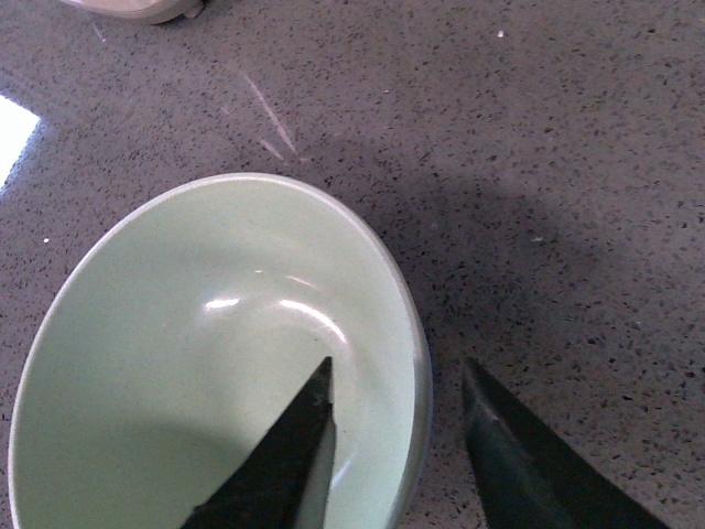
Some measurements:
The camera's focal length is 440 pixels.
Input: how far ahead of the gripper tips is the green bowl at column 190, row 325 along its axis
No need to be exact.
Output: 0.07 m
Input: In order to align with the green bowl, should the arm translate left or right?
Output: left
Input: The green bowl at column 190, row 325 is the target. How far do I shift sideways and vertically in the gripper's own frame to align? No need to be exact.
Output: left by 0.07 m, down by 0.04 m
